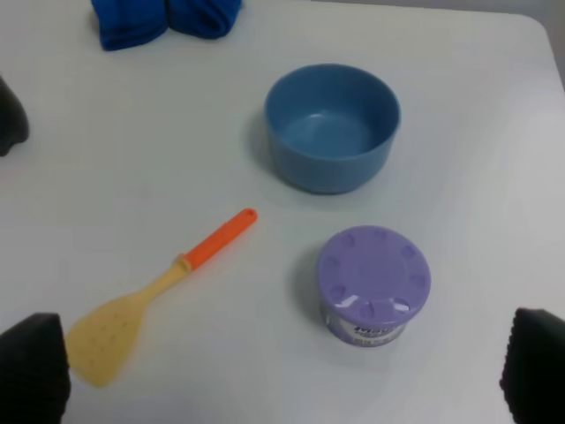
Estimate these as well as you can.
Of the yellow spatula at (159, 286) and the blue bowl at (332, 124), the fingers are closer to the yellow spatula.
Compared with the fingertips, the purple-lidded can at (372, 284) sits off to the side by 61mm to the right.
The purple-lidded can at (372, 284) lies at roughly 351mm from the camera.
